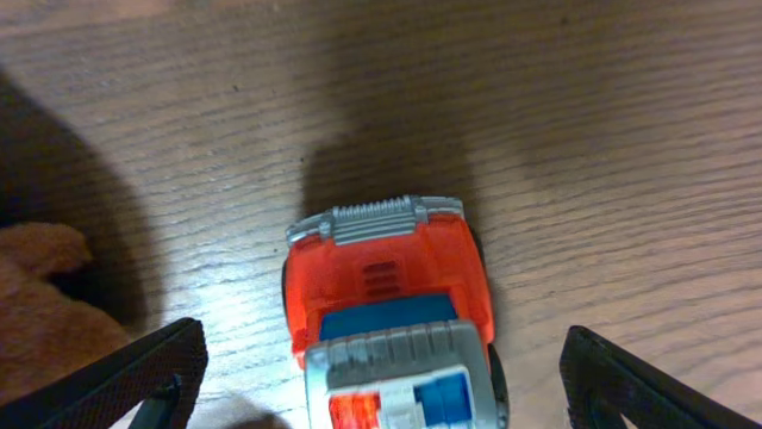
How should the jaws travel relative to themselves to get to the red truck at column 387, row 298?
The arm brings its fingertips to the red truck at column 387, row 298 by translating the gripper 3 mm to the right, 11 mm up and 8 mm forward.

Which side of the fingers is the brown plush toy at column 48, row 310 on, and how far over?
The lateral shift required before the jaws line up with the brown plush toy at column 48, row 310 is 101 mm to the left.

In the direction the fingers point, how far is the brown plush toy at column 48, row 310 ahead of the jaws?
Measured along the approach axis, the fingertips are short of the brown plush toy at column 48, row 310 by 22 mm.

